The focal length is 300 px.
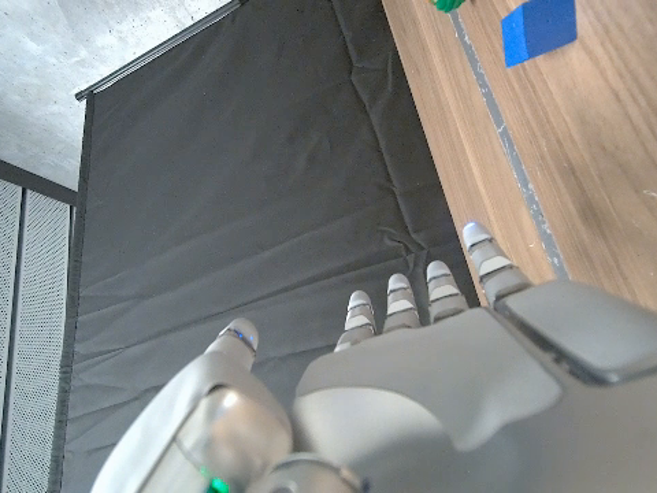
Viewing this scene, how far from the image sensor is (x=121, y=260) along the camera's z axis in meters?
0.655

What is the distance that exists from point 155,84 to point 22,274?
82.5cm

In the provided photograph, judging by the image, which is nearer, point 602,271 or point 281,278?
point 602,271

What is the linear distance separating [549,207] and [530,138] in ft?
0.165

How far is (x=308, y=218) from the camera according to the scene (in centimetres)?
54.8

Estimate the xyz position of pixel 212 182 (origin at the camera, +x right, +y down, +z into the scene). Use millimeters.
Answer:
(-243, -122, 650)

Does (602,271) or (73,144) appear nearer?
(602,271)

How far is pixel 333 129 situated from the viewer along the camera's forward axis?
59.8 centimetres

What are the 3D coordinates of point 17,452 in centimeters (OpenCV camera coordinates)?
(-94.8, 57.8, 91.5)

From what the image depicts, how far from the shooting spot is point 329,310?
0.478 m

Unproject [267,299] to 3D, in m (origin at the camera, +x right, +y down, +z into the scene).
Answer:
(-0.104, 0.083, 0.516)

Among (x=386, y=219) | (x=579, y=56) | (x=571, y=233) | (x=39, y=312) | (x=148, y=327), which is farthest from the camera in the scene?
(x=39, y=312)

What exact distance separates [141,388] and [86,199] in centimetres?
48.5

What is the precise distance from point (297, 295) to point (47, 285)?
1170 mm

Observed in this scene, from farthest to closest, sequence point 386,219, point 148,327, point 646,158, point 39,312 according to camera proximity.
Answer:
point 39,312, point 148,327, point 386,219, point 646,158

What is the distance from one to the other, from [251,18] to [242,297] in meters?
0.666

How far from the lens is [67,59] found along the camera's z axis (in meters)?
0.926

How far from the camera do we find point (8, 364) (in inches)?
38.45

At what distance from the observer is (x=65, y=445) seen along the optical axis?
532mm

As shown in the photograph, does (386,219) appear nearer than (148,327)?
Yes

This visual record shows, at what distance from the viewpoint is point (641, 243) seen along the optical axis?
6.00 inches

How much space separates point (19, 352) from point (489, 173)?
4.671ft

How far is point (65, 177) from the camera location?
127.6cm
